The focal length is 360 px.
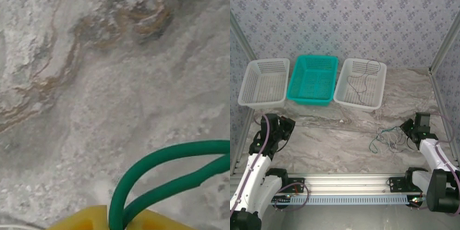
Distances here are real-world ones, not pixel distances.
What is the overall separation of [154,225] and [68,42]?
11.4 cm

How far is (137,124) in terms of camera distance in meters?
0.155

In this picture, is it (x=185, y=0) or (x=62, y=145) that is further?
(x=62, y=145)

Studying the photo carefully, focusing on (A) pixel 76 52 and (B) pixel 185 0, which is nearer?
(B) pixel 185 0

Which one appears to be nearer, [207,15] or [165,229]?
[165,229]

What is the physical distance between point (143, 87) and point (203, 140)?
3.3 centimetres

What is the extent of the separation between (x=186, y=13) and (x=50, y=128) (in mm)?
86

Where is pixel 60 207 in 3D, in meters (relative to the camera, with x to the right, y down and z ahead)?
(-0.027, 0.045, 0.179)

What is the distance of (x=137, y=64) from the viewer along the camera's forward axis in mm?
154

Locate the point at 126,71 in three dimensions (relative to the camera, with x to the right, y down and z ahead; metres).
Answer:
(0.005, -0.019, 0.157)

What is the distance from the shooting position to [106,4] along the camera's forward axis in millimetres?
161

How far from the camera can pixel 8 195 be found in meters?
0.197

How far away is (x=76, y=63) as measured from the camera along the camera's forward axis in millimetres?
171

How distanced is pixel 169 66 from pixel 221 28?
25 mm

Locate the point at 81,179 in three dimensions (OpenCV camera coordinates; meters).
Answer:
(-0.016, 0.030, 0.172)

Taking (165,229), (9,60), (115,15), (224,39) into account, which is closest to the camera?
(165,229)

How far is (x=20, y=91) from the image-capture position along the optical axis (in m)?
0.191

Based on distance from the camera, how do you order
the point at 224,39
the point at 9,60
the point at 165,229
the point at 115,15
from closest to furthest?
1. the point at 165,229
2. the point at 224,39
3. the point at 115,15
4. the point at 9,60

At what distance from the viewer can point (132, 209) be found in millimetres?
89

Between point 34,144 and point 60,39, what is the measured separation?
0.055 meters

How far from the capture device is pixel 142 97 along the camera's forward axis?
15.4 cm

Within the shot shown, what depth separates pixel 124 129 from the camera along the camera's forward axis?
0.159 metres

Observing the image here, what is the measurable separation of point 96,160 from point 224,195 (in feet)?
0.191
